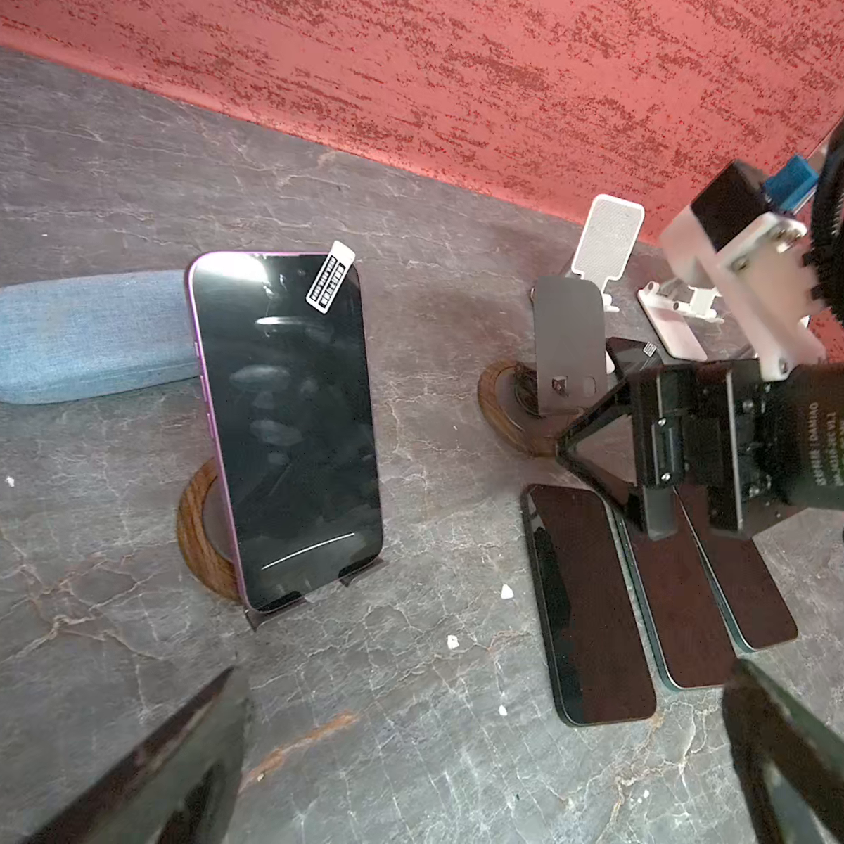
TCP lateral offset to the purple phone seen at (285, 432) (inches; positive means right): -3.4
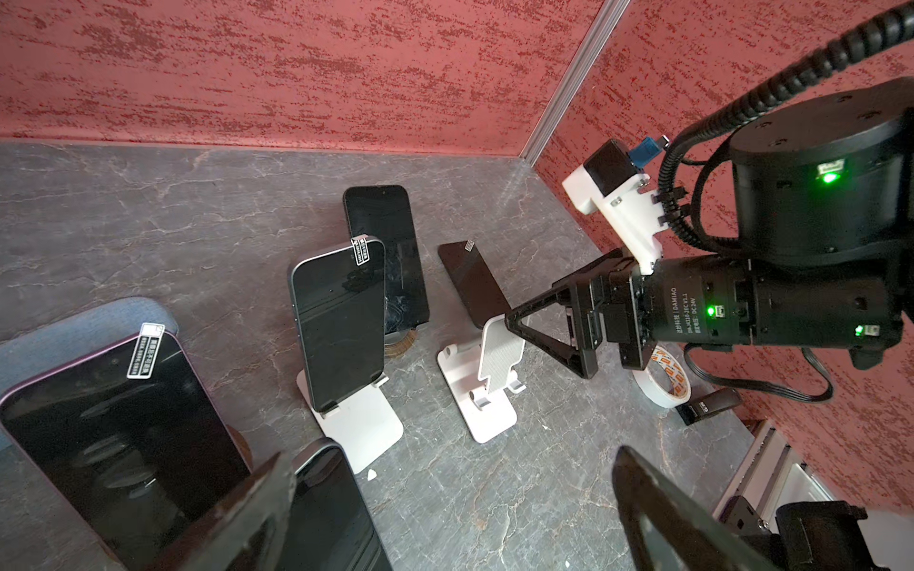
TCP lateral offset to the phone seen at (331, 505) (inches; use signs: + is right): -2.4
